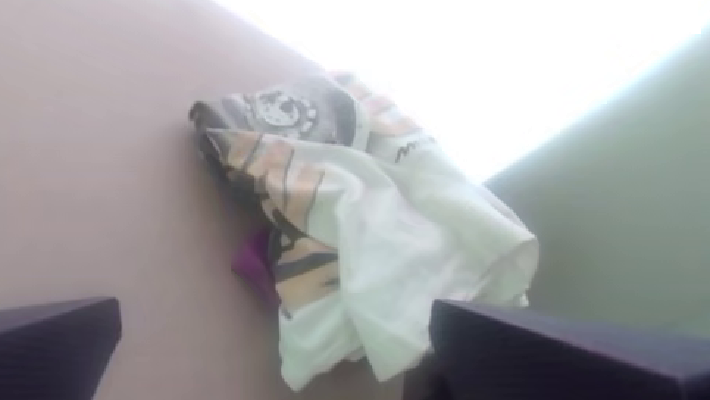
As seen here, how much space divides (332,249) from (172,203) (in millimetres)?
126

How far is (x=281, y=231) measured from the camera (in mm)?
371

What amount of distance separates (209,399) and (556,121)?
749mm

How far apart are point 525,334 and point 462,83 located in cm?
78.1

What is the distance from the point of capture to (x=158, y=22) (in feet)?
1.449

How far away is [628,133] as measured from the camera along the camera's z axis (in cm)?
73.7

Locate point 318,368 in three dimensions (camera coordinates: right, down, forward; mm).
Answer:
(-23, 114, 330)

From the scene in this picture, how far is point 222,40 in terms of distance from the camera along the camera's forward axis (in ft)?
1.601

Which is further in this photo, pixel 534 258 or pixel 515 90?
pixel 515 90

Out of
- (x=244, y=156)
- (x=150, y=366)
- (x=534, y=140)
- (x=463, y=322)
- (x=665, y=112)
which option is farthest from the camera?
(x=534, y=140)

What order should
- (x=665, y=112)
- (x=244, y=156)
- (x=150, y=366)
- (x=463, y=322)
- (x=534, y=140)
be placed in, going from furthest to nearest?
(x=534, y=140) > (x=665, y=112) > (x=244, y=156) > (x=150, y=366) > (x=463, y=322)

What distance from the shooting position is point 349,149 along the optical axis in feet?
1.310

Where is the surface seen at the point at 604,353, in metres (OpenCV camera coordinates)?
(0.033, 0.020, 0.059)

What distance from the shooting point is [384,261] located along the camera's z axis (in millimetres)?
345

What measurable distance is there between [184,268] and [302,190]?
10.2 cm

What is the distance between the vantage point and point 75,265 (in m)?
0.292

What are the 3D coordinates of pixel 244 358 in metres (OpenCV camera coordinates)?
(-0.076, 0.114, 0.344)

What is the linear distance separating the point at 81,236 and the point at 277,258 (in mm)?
142

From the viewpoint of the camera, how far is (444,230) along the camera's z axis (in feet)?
1.274

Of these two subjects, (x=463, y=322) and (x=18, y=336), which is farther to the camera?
(x=463, y=322)

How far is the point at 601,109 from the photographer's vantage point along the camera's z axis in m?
0.772

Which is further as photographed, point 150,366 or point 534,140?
point 534,140

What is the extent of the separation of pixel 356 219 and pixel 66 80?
0.254m
